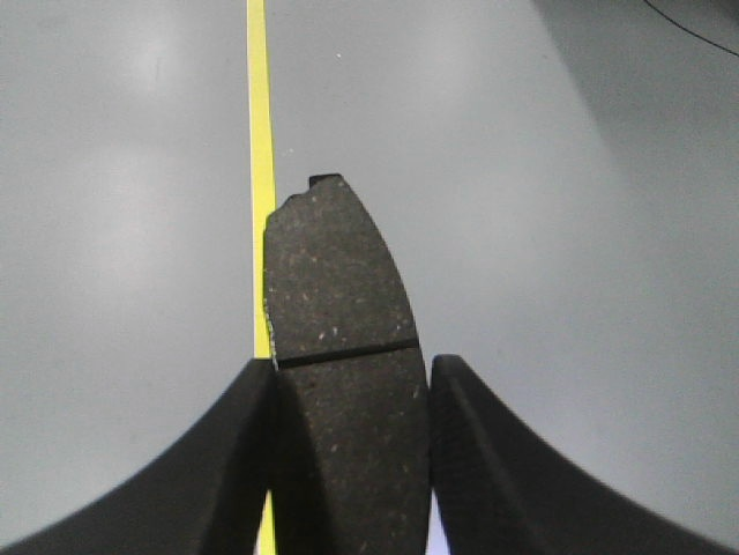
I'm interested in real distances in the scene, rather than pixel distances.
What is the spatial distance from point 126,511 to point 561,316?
48.86 inches

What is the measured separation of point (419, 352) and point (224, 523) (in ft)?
0.221

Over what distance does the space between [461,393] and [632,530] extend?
0.040 m

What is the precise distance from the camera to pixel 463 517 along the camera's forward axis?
82mm

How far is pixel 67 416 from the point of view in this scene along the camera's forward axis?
3.411ft

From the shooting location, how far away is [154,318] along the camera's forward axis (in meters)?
1.137

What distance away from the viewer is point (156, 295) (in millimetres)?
1161

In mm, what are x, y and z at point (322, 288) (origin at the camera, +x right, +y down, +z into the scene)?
(-8, 9, 136)

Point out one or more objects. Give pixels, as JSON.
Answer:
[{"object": "grey floor", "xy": [554, 231]}]

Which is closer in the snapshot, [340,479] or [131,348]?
[340,479]

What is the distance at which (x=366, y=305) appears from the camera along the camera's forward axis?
133mm

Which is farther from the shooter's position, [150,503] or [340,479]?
[340,479]

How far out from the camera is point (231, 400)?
100mm

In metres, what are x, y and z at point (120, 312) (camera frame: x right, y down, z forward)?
(-0.467, 0.121, 1.141)

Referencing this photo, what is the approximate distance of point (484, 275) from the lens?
1.246 m

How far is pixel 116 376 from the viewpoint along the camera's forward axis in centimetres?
107.8

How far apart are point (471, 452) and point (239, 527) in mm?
33

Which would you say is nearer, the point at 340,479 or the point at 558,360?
the point at 340,479
